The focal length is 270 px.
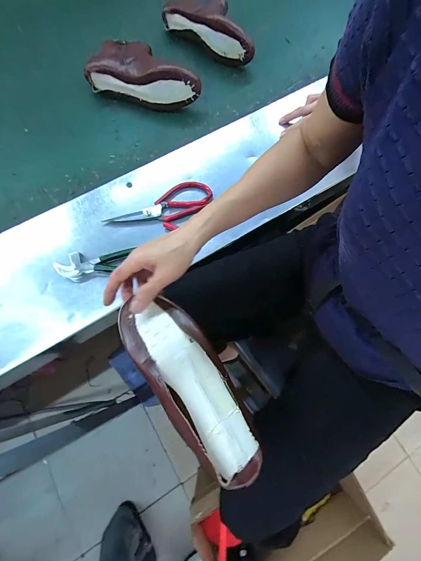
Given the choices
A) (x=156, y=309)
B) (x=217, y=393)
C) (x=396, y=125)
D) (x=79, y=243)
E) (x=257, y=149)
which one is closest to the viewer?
(x=396, y=125)

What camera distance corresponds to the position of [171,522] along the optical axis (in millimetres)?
1068

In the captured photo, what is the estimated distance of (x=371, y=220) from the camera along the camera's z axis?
0.658 feet

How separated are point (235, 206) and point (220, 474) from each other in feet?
0.984

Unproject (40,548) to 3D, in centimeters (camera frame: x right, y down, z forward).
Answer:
(-59.4, 93.8, 103.4)

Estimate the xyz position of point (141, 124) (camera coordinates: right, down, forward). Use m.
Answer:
(-0.151, -0.350, 0.605)

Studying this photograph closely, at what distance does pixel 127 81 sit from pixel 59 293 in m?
0.463

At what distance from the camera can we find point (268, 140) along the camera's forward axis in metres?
0.561

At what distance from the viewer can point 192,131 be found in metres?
0.603

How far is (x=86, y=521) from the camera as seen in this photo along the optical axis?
105.4cm

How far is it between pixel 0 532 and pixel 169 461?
61.0cm

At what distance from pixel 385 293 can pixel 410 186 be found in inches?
3.61

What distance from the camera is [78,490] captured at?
3.519 ft

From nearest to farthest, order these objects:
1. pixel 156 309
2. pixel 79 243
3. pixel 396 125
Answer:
1. pixel 396 125
2. pixel 156 309
3. pixel 79 243

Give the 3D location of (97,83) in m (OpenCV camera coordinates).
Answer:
(-0.244, -0.432, 0.594)

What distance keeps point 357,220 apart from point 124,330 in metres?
0.290

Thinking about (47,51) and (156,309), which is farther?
(47,51)

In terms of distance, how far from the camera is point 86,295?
484 mm

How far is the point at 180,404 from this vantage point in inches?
12.19

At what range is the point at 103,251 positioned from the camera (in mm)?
493

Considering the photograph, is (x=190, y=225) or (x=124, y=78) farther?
(x=124, y=78)

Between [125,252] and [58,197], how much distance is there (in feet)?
0.707

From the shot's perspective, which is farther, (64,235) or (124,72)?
(124,72)
